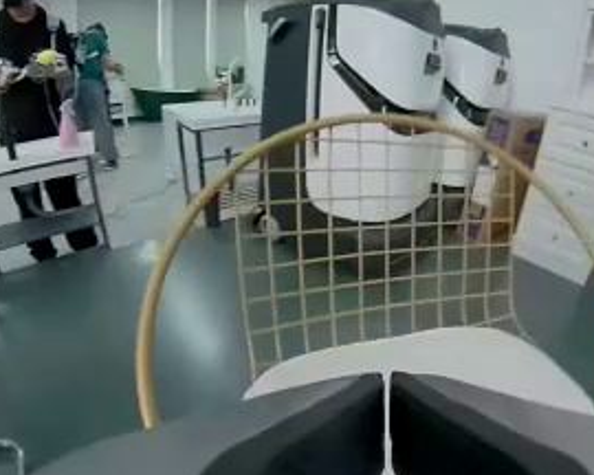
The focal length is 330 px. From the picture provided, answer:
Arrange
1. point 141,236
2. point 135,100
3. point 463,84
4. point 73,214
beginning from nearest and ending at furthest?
point 463,84
point 73,214
point 141,236
point 135,100

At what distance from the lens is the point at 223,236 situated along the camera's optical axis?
5.703 feet

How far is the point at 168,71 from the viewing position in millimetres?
6063

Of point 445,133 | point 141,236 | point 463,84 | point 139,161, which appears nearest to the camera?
point 445,133

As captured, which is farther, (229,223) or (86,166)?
(229,223)

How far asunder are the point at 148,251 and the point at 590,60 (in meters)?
2.42

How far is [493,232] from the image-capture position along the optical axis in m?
1.53

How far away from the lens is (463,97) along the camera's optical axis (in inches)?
55.26

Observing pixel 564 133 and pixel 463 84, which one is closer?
pixel 564 133

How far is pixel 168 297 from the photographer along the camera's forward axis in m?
1.33

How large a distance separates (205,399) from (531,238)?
1.51 metres

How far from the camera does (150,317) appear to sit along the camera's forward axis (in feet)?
0.96

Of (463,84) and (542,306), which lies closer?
(542,306)

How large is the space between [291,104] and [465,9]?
154.9 cm

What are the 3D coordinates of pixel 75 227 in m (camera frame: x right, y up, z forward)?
(-1.063, 0.032, 1.537)

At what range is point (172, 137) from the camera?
3730 mm

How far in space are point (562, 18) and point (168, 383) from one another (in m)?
2.48

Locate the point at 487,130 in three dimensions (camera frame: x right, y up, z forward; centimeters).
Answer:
(86.2, 49.5, 131.2)

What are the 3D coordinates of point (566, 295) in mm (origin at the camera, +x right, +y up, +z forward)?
(1152, -285, 1143)

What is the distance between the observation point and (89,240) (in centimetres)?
194.3

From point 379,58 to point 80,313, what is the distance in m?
1.47

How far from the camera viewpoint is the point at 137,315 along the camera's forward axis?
1.26 metres

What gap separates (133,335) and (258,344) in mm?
454
